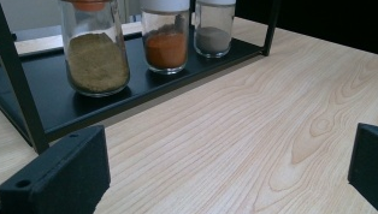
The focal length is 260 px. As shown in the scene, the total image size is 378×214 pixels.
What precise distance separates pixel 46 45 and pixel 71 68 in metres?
0.221

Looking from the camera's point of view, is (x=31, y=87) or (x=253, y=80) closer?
(x=31, y=87)

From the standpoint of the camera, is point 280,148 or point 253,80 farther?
point 253,80

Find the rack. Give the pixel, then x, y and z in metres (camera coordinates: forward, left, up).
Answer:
(18, 103), at (0.204, 0.129, 0.002)

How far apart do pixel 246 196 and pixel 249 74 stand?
0.811 ft

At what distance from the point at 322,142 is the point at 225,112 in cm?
11.1

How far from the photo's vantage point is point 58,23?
1546 millimetres

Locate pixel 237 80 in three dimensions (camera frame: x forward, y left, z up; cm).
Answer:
(39.2, -7.3, 4.0)

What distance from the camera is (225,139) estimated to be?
266 millimetres

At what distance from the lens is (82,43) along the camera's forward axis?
0.270 metres

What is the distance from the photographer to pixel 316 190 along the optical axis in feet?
0.702

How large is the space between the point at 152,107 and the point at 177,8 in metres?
0.126

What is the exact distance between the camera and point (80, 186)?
0.075 metres

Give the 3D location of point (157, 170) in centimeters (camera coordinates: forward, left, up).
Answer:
(22.5, 2.7, -5.5)

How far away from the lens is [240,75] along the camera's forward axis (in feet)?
1.336

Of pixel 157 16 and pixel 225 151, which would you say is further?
pixel 157 16

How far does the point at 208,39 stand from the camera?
416mm

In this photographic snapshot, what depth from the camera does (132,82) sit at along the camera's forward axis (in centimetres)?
34.6
